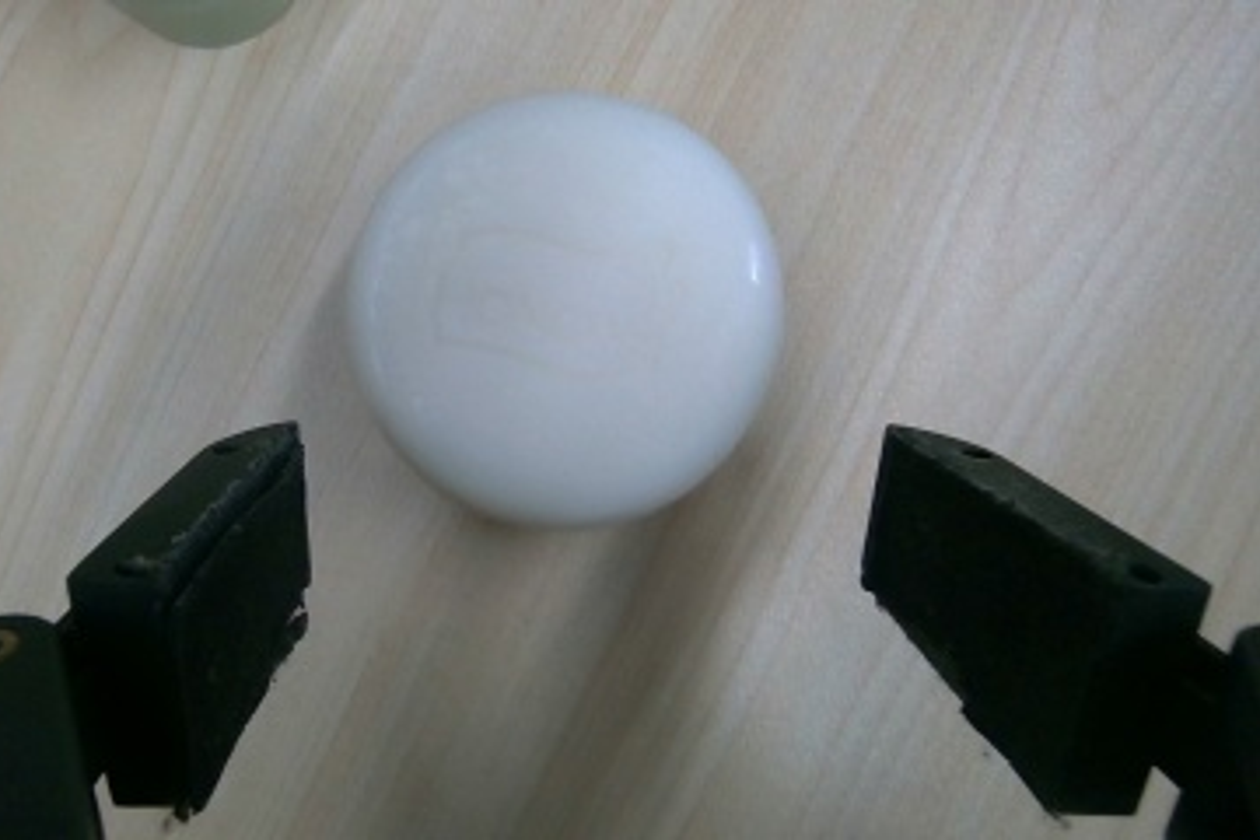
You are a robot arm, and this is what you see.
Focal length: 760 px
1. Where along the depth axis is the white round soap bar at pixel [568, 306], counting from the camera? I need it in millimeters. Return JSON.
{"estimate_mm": 106}
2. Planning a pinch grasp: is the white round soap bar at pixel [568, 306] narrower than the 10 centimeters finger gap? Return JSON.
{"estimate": true}
